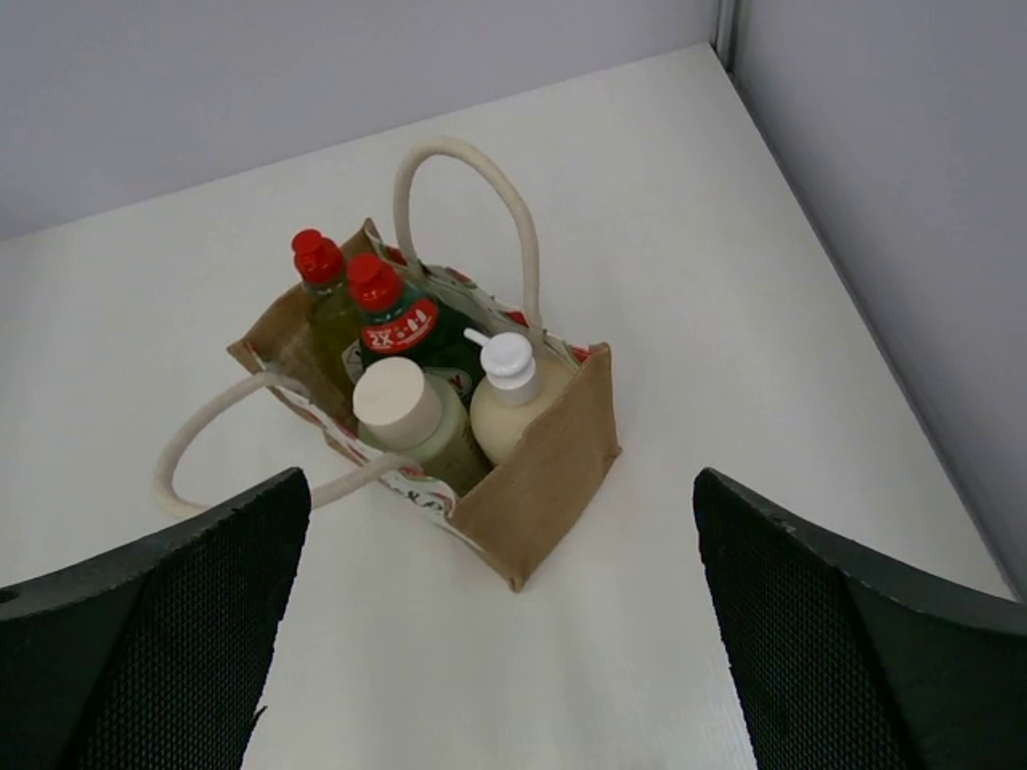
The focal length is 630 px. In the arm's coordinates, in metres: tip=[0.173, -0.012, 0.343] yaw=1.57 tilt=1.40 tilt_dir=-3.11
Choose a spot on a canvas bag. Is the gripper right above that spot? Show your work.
Canvas bag: at (515, 517)
Going straight down, the gripper lands at: (597, 656)
Gap right in the image ≈ -0.040 m
Gap up in the image ≈ 0.072 m
Image right, in the arm's axes = (cos(yaw), sin(yaw)) = (cos(1.57), sin(1.57)) = (0.001, 1.000)
Image up, in the arm's axes = (-sin(yaw), cos(yaw)) = (-1.000, 0.001)
Move = gap right · image right + gap up · image up = -0.040 · (0.001, 1.000) + 0.072 · (-1.000, 0.001) = (-0.072, -0.040) m
Target = tip + move = (0.173, -0.012) + (-0.072, -0.040) = (0.101, -0.052) m
Distance to move = √((-0.072)² + (-0.040)²) = 0.082 m
Lined up (within 0.02 m)? 0.082 ≥ 0.02, so no
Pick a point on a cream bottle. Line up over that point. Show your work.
Cream bottle: at (522, 385)
Going straight down, the gripper lands at: (597, 656)
Gap right in the image ≈ -0.024 m
Gap up in the image ≈ 0.128 m
Image right, in the arm's axes = (cos(yaw), sin(yaw)) = (cos(1.57), sin(1.57)) = (0.001, 1.000)
Image up, in the arm's axes = (-sin(yaw), cos(yaw)) = (-1.000, 0.001)
Move = gap right · image right + gap up · image up = -0.024 · (0.001, 1.000) + 0.128 · (-1.000, 0.001) = (-0.128, -0.024) m
Target = tip + move = (0.173, -0.012) + (-0.128, -0.024) = (0.045, -0.036) m
Distance to move = √((-0.128)² + (-0.024)²) = 0.130 m
Lined up before the move (within 0.02 m)? 0.130 ≥ 0.02, so no
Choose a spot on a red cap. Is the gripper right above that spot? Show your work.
Red cap: at (376, 287)
Going straight down, the gripper lands at: (597, 656)
Gap right in the image ≈ -0.102 m
Gap up in the image ≈ 0.178 m
Image right, in the arm's axes = (cos(yaw), sin(yaw)) = (cos(1.57), sin(1.57)) = (0.001, 1.000)
Image up, in the arm's axes = (-sin(yaw), cos(yaw)) = (-1.000, 0.001)
Move = gap right · image right + gap up · image up = -0.102 · (0.001, 1.000) + 0.178 · (-1.000, 0.001) = (-0.178, -0.102) m
Target = tip + move = (0.173, -0.012) + (-0.178, -0.102) = (-0.005, -0.114) m
Distance to move = √((-0.178)² + (-0.102)²) = 0.205 m
Lined up (within 0.02 m)? 0.205 ≥ 0.02, so no
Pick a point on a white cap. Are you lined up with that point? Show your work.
White cap: at (397, 405)
Going straight down, the gripper lands at: (597, 656)
Gap right in the image ≈ -0.096 m
Gap up in the image ≈ 0.119 m
Image right, in the arm's axes = (cos(yaw), sin(yaw)) = (cos(1.57), sin(1.57)) = (0.001, 1.000)
Image up, in the arm's axes = (-sin(yaw), cos(yaw)) = (-1.000, 0.001)
Move = gap right · image right + gap up · image up = -0.096 · (0.001, 1.000) + 0.119 · (-1.000, 0.001) = (-0.119, -0.096) m
Target = tip + move = (0.173, -0.012) + (-0.119, -0.096) = (0.054, -0.108) m
Distance to move = √((-0.119)² + (-0.096)²) = 0.153 m
Lined up (within 0.02 m)? 0.153 ≥ 0.02, so no
